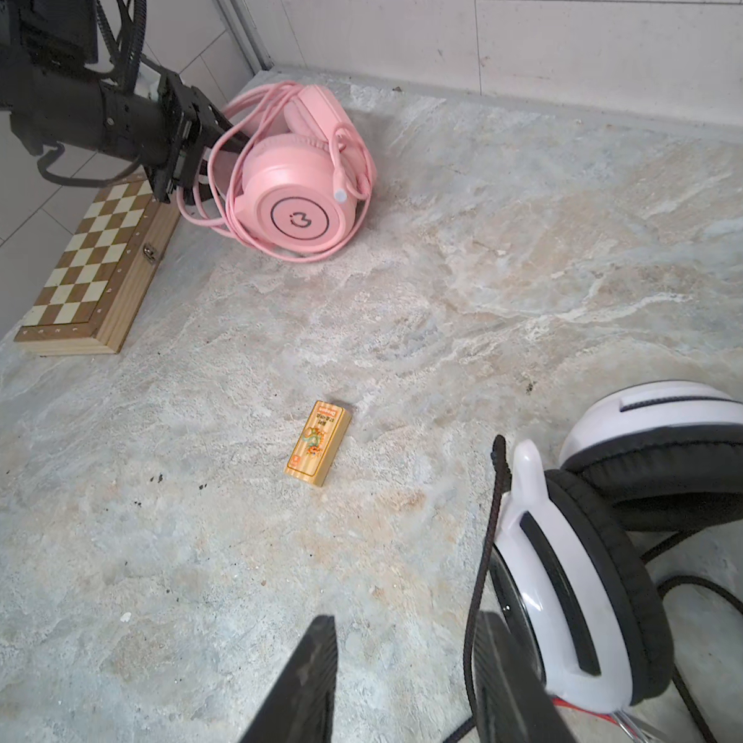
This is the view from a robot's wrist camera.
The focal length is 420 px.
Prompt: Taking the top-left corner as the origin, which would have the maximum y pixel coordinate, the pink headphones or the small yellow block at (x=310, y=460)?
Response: the small yellow block

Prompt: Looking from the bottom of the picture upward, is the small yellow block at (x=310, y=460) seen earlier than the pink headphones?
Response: yes

